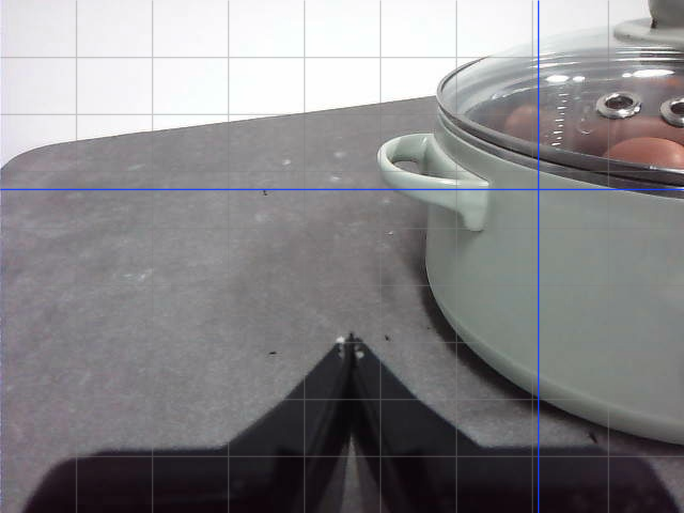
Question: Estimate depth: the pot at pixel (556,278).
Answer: It's roughly 20.6 cm from the lens.

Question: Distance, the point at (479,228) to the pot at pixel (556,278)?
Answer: About 4.2 cm.

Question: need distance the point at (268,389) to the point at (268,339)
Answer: The distance is about 4.3 cm.

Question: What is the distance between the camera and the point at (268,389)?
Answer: Approximately 28.0 cm.

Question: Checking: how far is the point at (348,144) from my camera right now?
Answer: 60.5 cm, roughly.

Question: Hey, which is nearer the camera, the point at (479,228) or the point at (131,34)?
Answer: Should be the point at (479,228).

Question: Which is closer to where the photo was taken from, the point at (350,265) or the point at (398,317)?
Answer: Going with the point at (398,317).

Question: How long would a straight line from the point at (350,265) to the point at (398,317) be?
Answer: About 7.4 cm apart.

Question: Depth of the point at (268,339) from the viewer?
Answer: Estimated at 31.6 cm.

